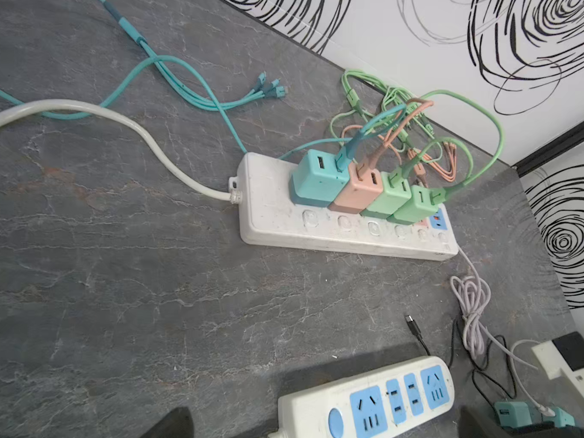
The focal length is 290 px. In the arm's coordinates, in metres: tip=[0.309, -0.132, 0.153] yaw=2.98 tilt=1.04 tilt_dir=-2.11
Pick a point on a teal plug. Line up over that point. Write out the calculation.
Teal plug: pixel (318, 179)
Where the gripper would land: (218, 411)
Offset right in the image: about 0.040 m
Offset up in the image: about 0.166 m
Image right, in the arm's axes = (cos(yaw), sin(yaw)) = (cos(2.98), sin(2.98)) = (-0.987, 0.161)
Image up, in the arm's axes = (-sin(yaw), cos(yaw)) = (-0.161, -0.987)
Move = offset right * image right + offset up * image up = 0.040 * (-0.987, 0.161) + 0.166 * (-0.161, -0.987) = (-0.066, -0.157) m
Goal = tip + move = (0.309, -0.132) + (-0.066, -0.157) = (0.243, -0.289) m
Distance to move = sqrt((-0.066)^2 + (-0.157)^2) = 0.170 m
Lined up to begin with (within 0.02 m)? 0.170 >= 0.02, so no
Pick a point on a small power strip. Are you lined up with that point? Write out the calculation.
Small power strip: pixel (338, 418)
Where the gripper would land: (218, 411)
Offset right in the image: about 0.085 m
Offset up in the image: about -0.005 m
Image right, in the arm's axes = (cos(yaw), sin(yaw)) = (cos(2.98), sin(2.98)) = (-0.987, 0.161)
Image up, in the arm's axes = (-sin(yaw), cos(yaw)) = (-0.161, -0.987)
Move = offset right * image right + offset up * image up = 0.085 * (-0.987, 0.161) + (-0.005) * (-0.161, -0.987) = (-0.083, 0.019) m
Goal = tip + move = (0.309, -0.132) + (-0.083, 0.019) = (0.226, -0.113) m
Distance to move = sqrt((-0.083)^2 + 0.019^2) = 0.085 m
Lined up (within 0.02 m)? 0.085 >= 0.02, so no
